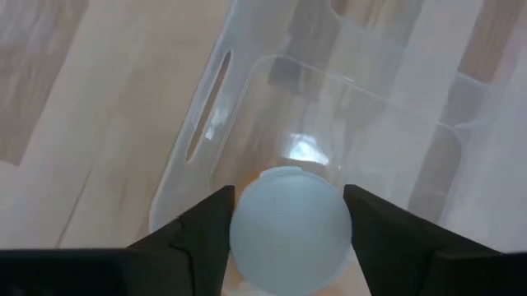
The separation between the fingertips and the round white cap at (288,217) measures 17 mm.
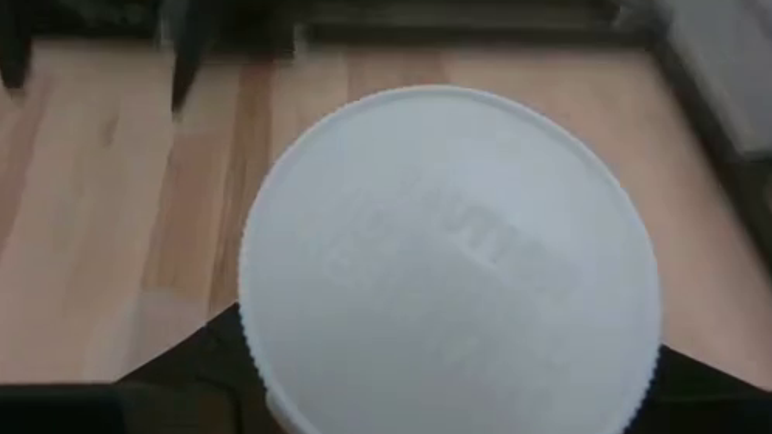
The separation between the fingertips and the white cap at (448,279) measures 50 mm.
